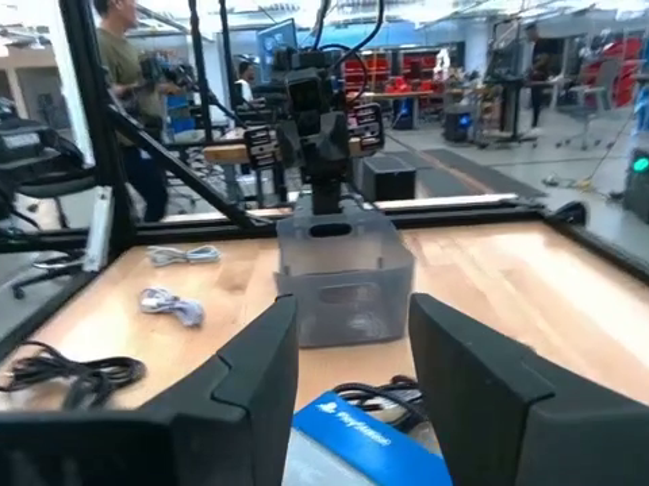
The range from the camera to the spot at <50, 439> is 3cm.
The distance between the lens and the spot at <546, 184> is 349cm.
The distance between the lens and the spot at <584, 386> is 6cm.
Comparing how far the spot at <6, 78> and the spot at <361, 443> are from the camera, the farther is the spot at <6, 78>.
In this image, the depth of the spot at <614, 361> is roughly 38cm.
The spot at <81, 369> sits 39cm from the camera.
